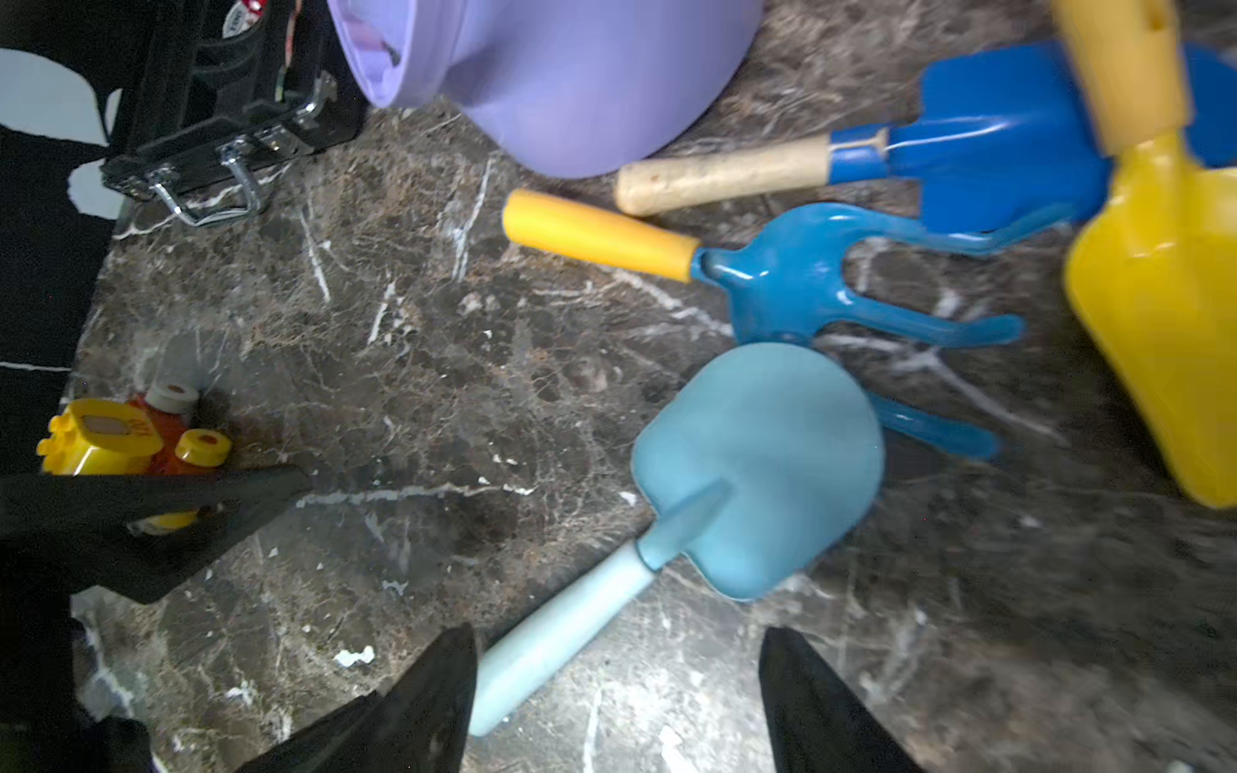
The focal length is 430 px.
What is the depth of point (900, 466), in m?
0.157
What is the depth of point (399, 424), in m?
0.253
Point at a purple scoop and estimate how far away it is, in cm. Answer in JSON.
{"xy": [582, 82], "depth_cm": 16.0}
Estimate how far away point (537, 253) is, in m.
0.234
